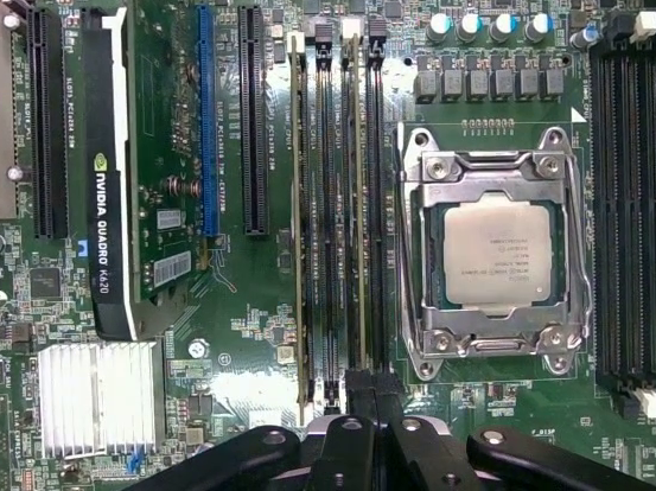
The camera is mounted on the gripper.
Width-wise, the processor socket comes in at 4.4 cm.
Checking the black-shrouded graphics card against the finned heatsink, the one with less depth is the black-shrouded graphics card.
